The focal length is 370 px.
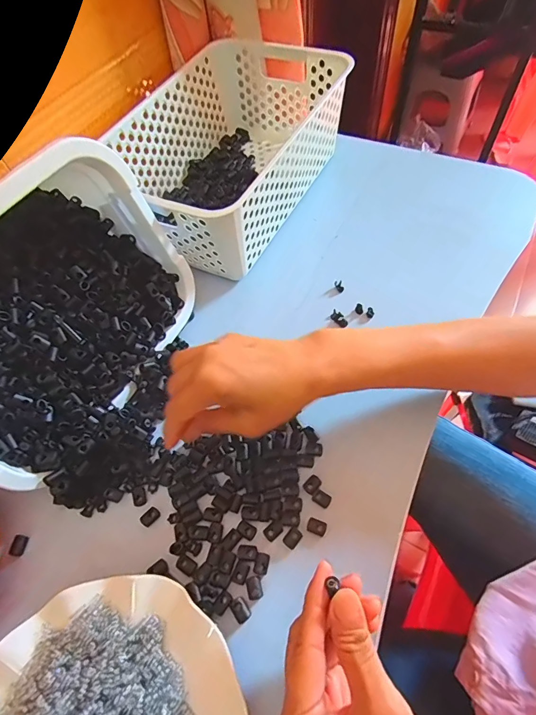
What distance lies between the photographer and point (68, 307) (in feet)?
1.100

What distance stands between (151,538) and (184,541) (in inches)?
1.16

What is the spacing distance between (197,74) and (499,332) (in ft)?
1.598

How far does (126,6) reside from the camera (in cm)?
42.9

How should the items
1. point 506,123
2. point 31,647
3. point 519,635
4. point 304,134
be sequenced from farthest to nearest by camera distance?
1. point 506,123
2. point 304,134
3. point 519,635
4. point 31,647

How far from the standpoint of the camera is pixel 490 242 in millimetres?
596

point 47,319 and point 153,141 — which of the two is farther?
point 153,141

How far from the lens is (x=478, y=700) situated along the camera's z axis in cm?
30.7

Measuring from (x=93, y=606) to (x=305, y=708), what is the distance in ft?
0.526

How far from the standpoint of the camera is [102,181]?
32.4cm

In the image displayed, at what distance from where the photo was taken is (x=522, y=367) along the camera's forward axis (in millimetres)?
290

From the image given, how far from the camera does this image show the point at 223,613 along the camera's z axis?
0.893ft

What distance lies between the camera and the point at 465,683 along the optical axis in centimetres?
32.1

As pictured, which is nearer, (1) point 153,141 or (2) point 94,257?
(2) point 94,257

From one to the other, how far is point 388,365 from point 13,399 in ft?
0.975

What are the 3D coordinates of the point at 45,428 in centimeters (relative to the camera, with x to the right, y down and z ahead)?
(-18.7, 5.9, 31.4)

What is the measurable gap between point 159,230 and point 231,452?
0.719 ft

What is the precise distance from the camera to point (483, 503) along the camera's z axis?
400mm

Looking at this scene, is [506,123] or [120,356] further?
[506,123]

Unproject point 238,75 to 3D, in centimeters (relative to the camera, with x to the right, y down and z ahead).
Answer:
(-4.0, -39.1, 51.9)

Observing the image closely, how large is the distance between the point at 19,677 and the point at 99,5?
62.4 centimetres

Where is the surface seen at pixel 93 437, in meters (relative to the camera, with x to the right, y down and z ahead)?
(-0.151, 0.069, 0.324)

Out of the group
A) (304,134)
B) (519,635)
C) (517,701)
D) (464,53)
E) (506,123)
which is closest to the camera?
(517,701)
